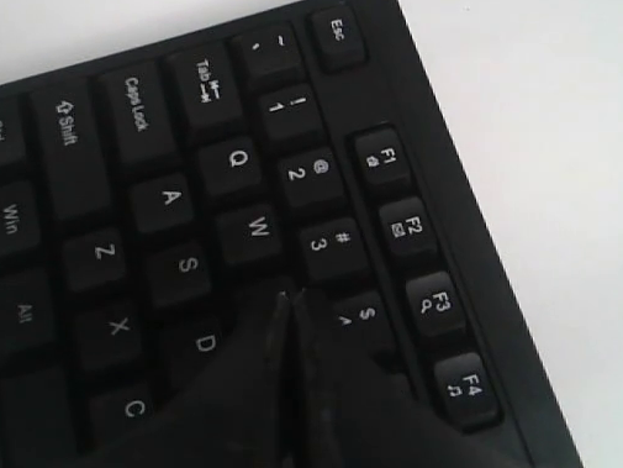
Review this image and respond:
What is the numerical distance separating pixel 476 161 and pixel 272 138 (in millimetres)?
63

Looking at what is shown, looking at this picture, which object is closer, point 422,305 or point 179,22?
point 422,305

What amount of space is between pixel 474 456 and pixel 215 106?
0.118 metres

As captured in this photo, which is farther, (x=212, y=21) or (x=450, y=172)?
(x=212, y=21)

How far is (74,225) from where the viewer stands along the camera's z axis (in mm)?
153

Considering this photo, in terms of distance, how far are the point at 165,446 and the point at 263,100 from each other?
112 millimetres

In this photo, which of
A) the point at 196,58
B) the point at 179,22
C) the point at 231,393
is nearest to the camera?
the point at 231,393

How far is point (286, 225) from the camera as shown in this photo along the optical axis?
0.505 ft

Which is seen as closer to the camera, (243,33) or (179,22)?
(243,33)

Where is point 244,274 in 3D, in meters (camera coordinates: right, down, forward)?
(-0.016, 0.010, 0.150)

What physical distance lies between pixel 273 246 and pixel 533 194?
7.9cm

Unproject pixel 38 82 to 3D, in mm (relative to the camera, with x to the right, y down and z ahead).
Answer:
(-76, -42, 166)

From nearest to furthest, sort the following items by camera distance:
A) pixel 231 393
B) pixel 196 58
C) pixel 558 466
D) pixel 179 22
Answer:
pixel 231 393 → pixel 558 466 → pixel 196 58 → pixel 179 22

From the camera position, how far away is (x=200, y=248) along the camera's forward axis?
0.151 m

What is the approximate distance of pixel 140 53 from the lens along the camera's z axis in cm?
16.7

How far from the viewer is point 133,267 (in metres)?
0.151

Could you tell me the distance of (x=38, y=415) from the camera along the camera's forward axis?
143 millimetres

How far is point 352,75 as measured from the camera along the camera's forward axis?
0.539 ft

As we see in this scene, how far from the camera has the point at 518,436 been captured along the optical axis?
14.4cm

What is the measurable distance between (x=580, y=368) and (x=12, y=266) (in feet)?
0.490

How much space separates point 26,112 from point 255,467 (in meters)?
0.136

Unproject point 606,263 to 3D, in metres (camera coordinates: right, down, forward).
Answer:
(0.081, 0.008, 0.175)

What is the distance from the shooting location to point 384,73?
16.5 cm
